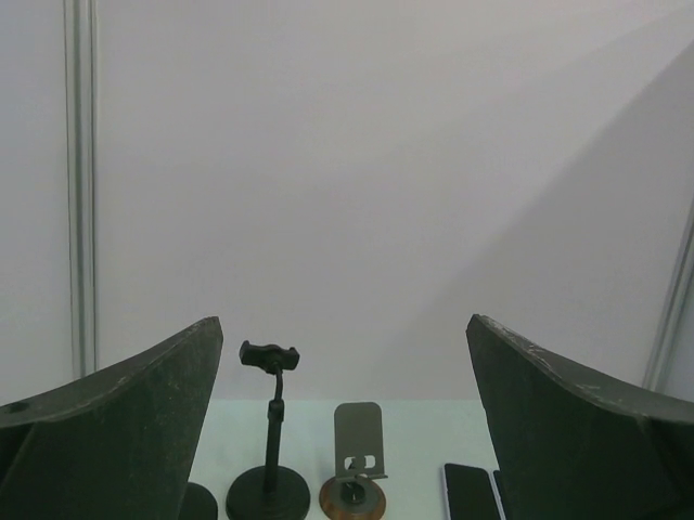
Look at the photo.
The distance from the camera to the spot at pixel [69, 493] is 6.8cm.
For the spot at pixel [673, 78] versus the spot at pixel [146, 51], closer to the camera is the spot at pixel [146, 51].
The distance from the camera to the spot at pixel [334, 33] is 68.3cm.
